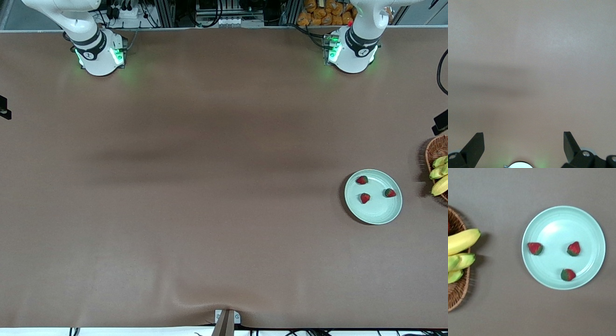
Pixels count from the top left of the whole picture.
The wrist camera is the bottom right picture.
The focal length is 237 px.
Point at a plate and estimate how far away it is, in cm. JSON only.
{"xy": [547, 226], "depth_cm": 57.3}
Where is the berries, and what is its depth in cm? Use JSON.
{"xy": [534, 249], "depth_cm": 56.2}
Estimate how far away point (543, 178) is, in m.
0.56
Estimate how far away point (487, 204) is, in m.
0.57
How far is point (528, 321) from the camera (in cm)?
62.5
